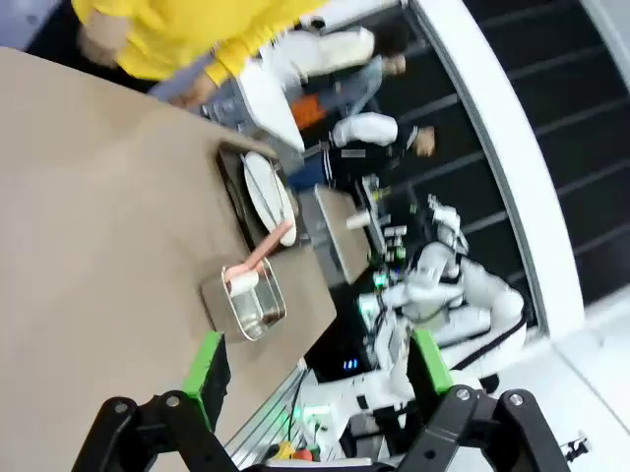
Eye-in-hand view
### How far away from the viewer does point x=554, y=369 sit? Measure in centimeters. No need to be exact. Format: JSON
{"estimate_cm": 333}

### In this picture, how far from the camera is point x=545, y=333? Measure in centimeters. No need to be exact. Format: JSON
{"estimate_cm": 404}

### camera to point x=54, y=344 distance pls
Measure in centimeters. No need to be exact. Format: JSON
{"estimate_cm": 28}

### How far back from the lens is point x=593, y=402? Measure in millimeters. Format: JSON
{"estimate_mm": 2344}

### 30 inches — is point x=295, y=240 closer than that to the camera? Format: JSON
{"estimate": false}

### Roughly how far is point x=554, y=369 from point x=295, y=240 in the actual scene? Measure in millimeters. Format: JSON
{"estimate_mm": 3972}

